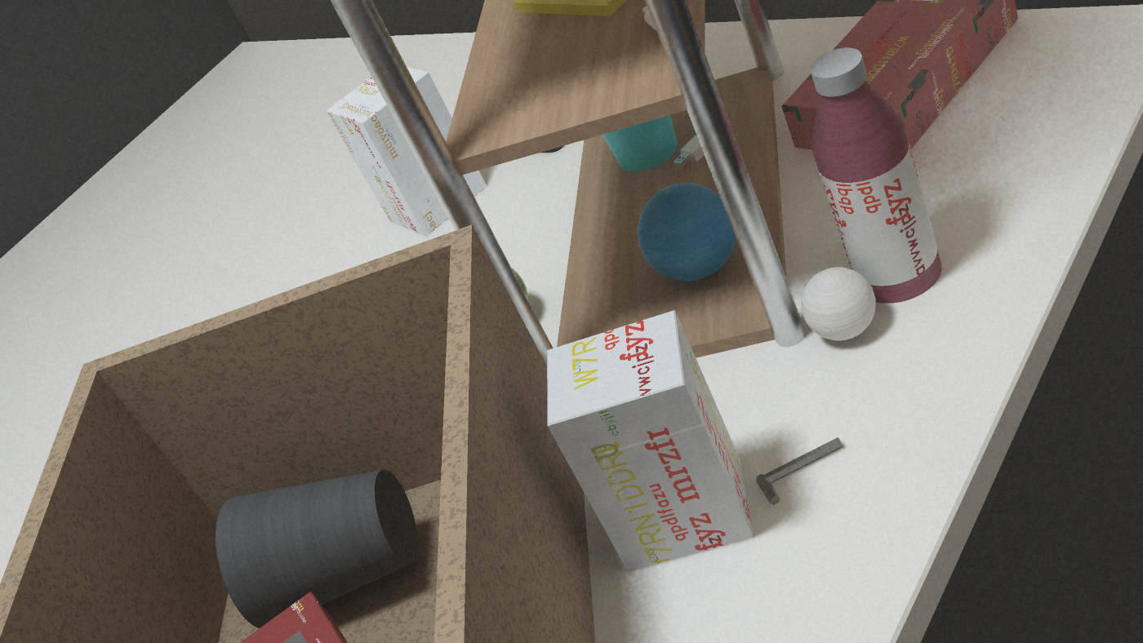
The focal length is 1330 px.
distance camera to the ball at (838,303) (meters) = 0.803
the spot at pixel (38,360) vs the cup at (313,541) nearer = cup at (313,541)
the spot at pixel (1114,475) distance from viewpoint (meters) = 1.568
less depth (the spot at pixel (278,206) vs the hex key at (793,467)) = hex key at (793,467)
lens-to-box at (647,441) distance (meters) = 0.693
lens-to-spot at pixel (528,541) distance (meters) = 0.666
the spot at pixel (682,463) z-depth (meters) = 0.703
